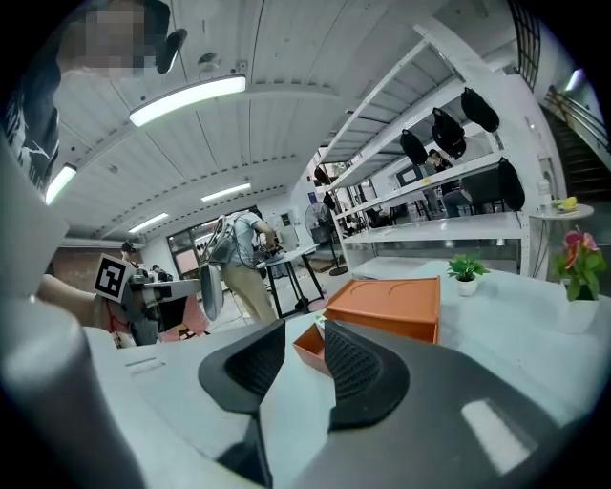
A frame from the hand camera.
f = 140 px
Which one is more in the foreground, the spot at (187, 231) or the spot at (335, 171)?
A: the spot at (335, 171)
B: the spot at (187, 231)
-> B
Less than 0.9m between the lens and the spot at (389, 228)?
A: Yes
B: No
-> B
How far is the spot at (187, 231) located from the spot at (389, 228)?
A: 1.51m
B: 5.53m
C: 2.89m
D: 0.79m
-> B
what depth is the spot at (247, 233) at
A: 0.66m
B: 0.37m
C: 1.18m
-> C
Of the spot at (385, 295) and the spot at (357, 258), which one is farther from the camera?
A: the spot at (385, 295)
B: the spot at (357, 258)
-> B
Need depth of the spot at (318, 295) from the camera.
A: 2.14m
B: 3.70m
C: 1.24m
D: 6.39m
-> A
